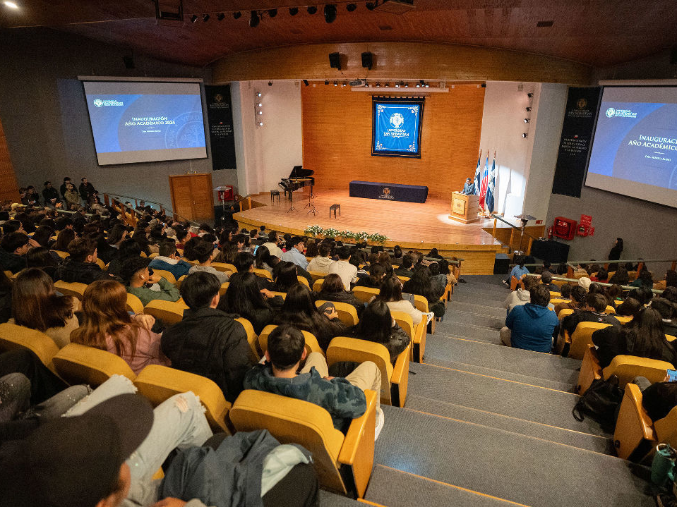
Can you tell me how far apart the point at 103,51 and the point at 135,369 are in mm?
11695

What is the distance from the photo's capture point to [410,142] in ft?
46.8

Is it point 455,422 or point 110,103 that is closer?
point 455,422

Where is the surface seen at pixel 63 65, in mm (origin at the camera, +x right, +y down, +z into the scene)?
(-6905, -4754, 10517)

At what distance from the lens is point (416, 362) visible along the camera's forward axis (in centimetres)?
359

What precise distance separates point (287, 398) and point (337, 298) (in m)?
1.74

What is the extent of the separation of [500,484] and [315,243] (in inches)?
164

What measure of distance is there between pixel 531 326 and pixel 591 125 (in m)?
7.73

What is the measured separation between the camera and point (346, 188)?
15.6 m

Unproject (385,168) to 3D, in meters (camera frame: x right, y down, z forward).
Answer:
(1.83, -3.25, 15.08)

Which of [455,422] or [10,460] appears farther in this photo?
[455,422]

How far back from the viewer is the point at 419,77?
9361 mm

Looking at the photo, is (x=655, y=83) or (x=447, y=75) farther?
(x=447, y=75)

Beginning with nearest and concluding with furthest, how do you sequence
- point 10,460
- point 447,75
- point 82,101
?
point 10,460 < point 447,75 < point 82,101

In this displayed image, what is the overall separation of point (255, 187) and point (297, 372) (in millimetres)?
12281

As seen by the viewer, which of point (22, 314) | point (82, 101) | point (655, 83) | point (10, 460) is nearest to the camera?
point (10, 460)

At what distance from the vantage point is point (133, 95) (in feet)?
37.7

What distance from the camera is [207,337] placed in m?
2.25

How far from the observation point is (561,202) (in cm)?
1022

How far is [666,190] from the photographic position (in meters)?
7.47

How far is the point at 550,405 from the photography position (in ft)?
9.79

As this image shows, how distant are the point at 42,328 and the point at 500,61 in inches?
388

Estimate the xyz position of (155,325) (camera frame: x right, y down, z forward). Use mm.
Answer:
(-1241, 492, 2809)
